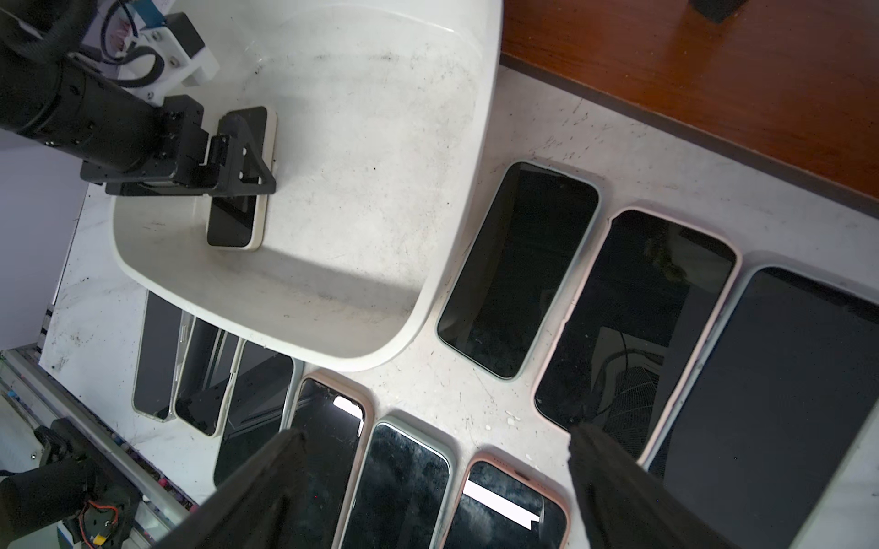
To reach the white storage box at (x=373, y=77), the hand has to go left.
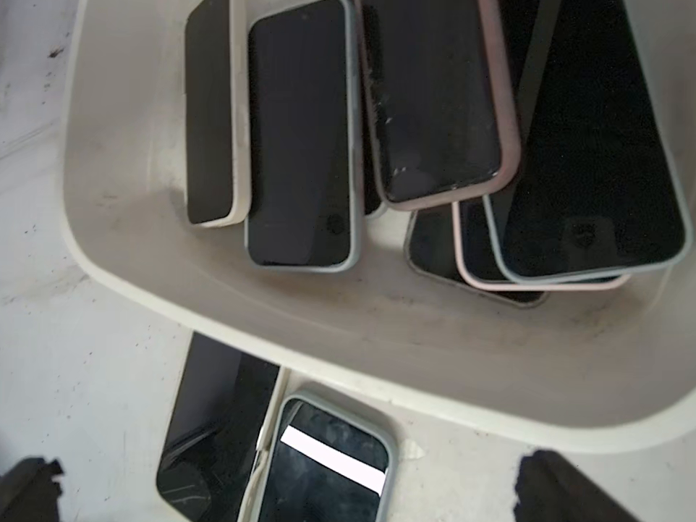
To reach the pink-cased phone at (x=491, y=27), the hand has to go right.
